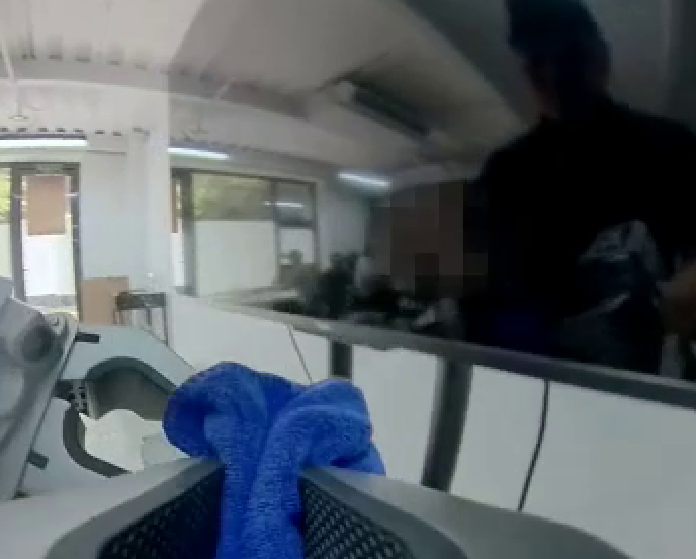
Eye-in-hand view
camera to the point at (195, 316) distance pls
(Unit: m)
2.07
What distance separates the point at (150, 302) from the point at (124, 383), in m?
2.82
How much distance separates the camera from the point at (98, 136), in m?
2.81
